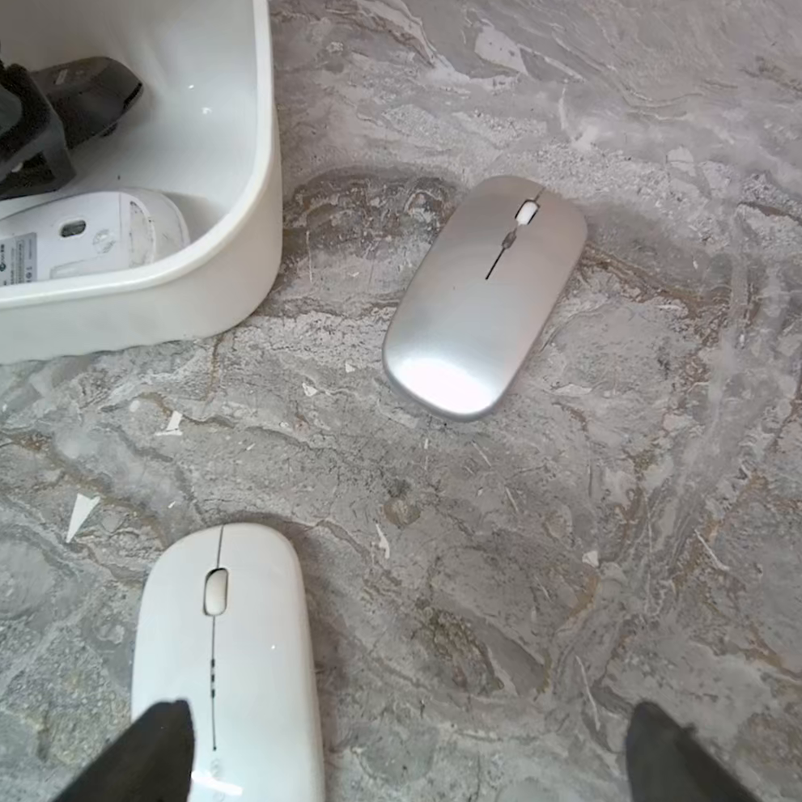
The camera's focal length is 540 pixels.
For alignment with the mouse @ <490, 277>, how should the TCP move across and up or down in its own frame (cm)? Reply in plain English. To center the mouse @ <490, 277> on the tool axis, the gripper moves 3.2 centimeters right and 3.8 centimeters up.
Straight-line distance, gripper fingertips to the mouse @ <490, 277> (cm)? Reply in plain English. From the fingertips, the distance to the mouse @ <490, 277> comes to 16.8 centimeters.
